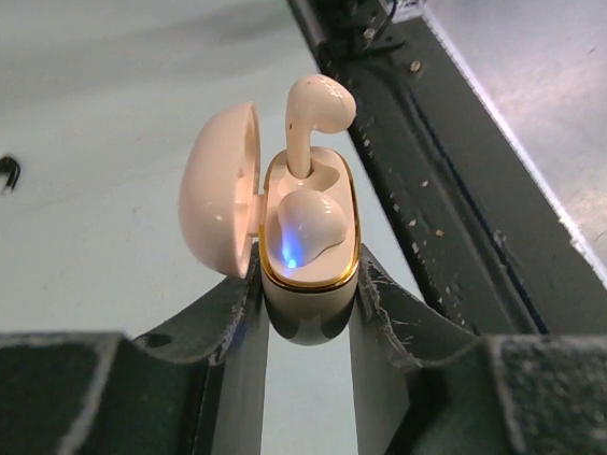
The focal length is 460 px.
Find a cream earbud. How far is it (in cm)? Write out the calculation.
Position in the image: (320, 100)
Edges: (287, 146), (339, 84)
Apparent span = sqrt((339 - 287)^2 + (146 - 84)^2) = 81 px
Real span: about 2.1 cm
Depth = focal length * real span / apparent span = 460 * 2.1 / 81 = 11.9 cm
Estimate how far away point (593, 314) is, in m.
0.319
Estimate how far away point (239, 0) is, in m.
0.499
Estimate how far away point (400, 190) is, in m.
0.372
